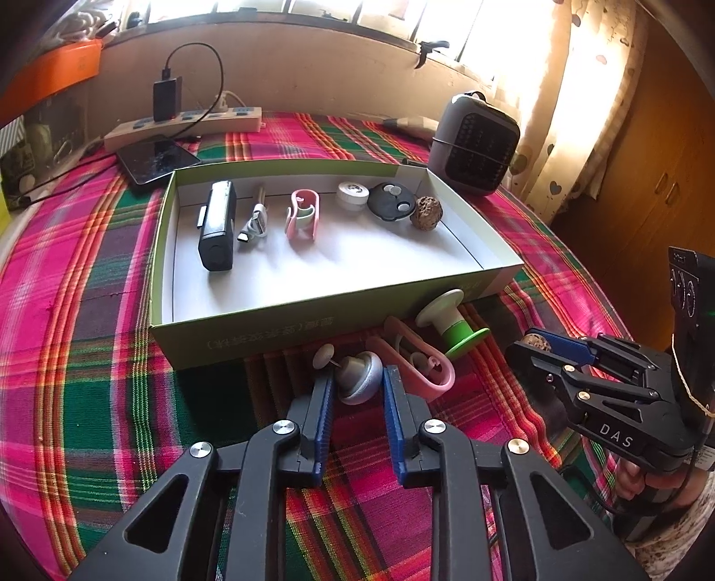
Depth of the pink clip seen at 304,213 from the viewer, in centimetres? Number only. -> 18.9
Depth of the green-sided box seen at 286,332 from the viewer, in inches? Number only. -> 4.8
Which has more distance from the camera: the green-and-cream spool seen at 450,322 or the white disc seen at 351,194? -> white disc
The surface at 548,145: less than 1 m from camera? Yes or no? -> yes
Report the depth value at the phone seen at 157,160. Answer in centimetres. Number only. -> 20.8
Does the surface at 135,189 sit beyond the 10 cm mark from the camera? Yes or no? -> yes
